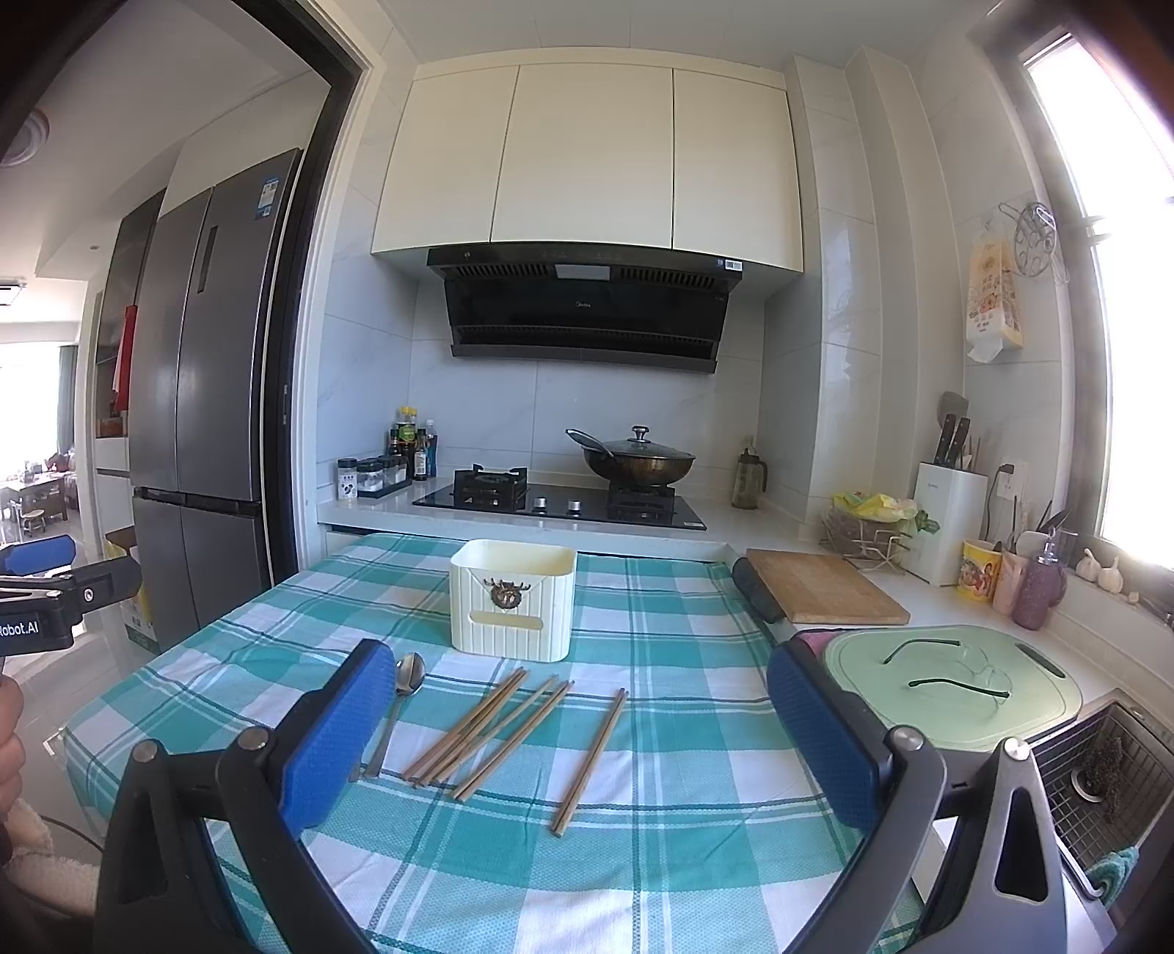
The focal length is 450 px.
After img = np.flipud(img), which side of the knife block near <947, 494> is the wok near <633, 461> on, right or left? left
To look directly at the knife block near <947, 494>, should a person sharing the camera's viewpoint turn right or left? right
